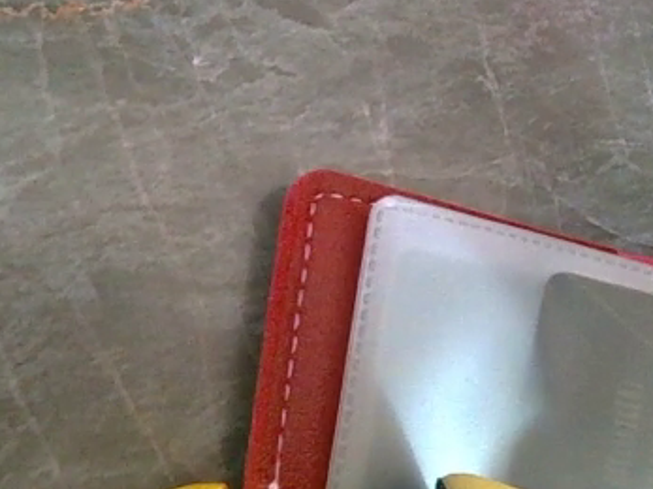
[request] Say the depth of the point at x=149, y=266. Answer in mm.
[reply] 94
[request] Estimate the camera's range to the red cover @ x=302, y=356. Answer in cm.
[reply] 9.4
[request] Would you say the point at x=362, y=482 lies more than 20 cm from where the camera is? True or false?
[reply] false
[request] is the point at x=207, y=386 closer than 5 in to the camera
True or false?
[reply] true
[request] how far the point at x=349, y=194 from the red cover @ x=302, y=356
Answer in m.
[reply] 0.022
